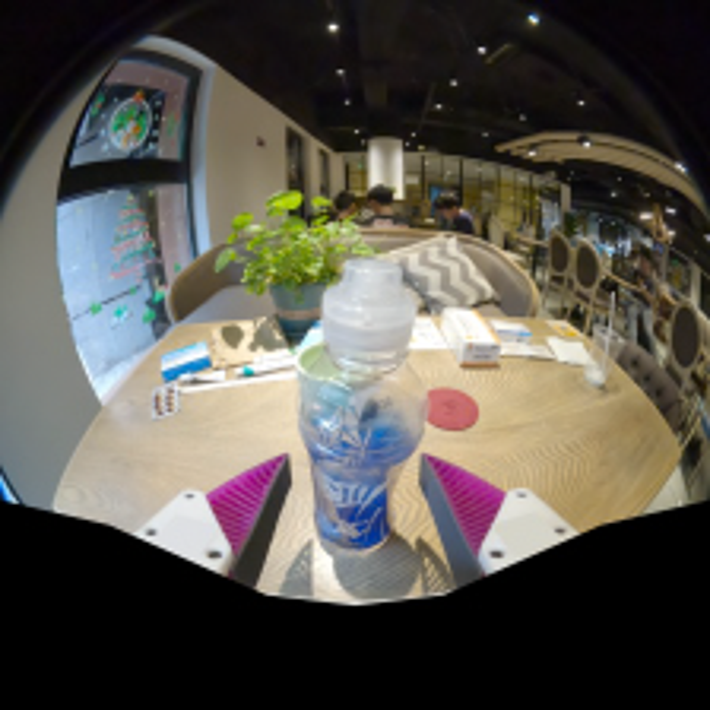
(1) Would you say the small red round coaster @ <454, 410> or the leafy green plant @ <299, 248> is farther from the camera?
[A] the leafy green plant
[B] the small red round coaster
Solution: [A]
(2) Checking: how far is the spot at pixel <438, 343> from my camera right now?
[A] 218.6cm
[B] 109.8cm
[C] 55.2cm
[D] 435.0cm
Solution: [C]
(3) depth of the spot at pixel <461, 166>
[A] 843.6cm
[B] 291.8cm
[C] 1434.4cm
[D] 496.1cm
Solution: [D]
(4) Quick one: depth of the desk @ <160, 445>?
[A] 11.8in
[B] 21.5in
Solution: [A]
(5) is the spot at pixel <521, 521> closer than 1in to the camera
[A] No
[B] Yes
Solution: [A]
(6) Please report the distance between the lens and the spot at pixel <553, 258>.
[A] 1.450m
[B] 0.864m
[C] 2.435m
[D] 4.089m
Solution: [C]
